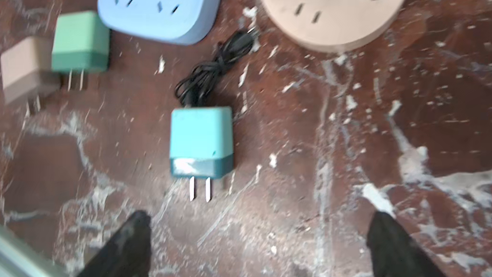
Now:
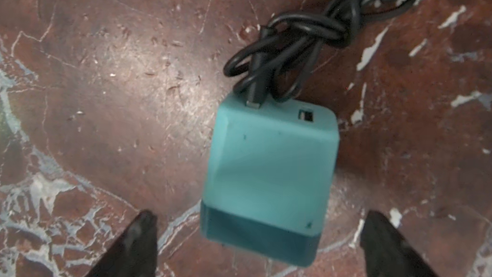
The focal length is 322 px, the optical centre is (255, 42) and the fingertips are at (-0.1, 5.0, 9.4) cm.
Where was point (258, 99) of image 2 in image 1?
[189, 104]
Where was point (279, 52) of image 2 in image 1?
[193, 80]
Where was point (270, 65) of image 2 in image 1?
[191, 87]
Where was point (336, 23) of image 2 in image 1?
[215, 63]
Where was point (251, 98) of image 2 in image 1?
[185, 104]
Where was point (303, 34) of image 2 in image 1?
[204, 71]
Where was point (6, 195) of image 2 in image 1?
[80, 206]
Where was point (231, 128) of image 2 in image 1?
[176, 119]
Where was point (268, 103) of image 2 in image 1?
[194, 106]
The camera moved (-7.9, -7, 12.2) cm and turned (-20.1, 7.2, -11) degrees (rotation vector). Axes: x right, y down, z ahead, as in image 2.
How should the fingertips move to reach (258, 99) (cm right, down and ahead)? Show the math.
Match in image 1: (189, 104)
Lens distortion: small
Without the rotation = (189, 104) rotated by (20.1, -7.2, 11) degrees = (145, -28)
Shift in y = -28 - 99 = -127 px
Pixels from centre = -28 - 42 = -70 px
Depth = (focal length * move down - pixels from centre * move ahead) / shift = (322 * (-7) - (-70) * 12.2) / (-127) = (-2254 - (-854)) / (-127) = -1400 / (-127) = 11.0 cm
Right of the camera = (x - centre x) * depth / focal length = (258 - 255) * 11.0 / 322 = 0.1 cm
Down from the camera = (y - centre y) * depth / focal length = (99 - 42) * 11.0 / 322 = 1.9 cm
Offset = (right, down, depth) - fingertips = (0.1, 1.9, 11.0) - (-0.1, 5.0, 9.4) = (0.2, -3.1, 1.6) cm
Between the fingers? no
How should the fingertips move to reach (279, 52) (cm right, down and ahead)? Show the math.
Match in image 1: (193, 80)
Lens distortion: small
Without the rotation = (193, 80) rotated by (20.1, -7.2, 11) degrees = (152, -52)
Shift in x = 152 - 279 = -127 px
Pixels from centre = 152 - 255 = -103 px
Depth = (focal length * move right - pixels from centre * move ahead) / shift = (322 * (-7.9) - (-103) * 12.2) / (-127) = (-2543.8 - (-1256.6)) / (-127) = -1287.2 / (-127) = 10.1 cm
Right of the camera = (x - centre x) * depth / focal length = (279 - 255) * 10.1 / 322 = 0.8 cm
Down from the camera = (y - centre y) * depth / focal length = (52 - 42) * 10.1 / 322 = 0.3 cm
Offset = (right, down, depth) - fingertips = (0.8, 0.3, 10.1) - (-0.1, 5.0, 9.4) = (0.9, -4.7, 0.7) cm
Between the fingers? no
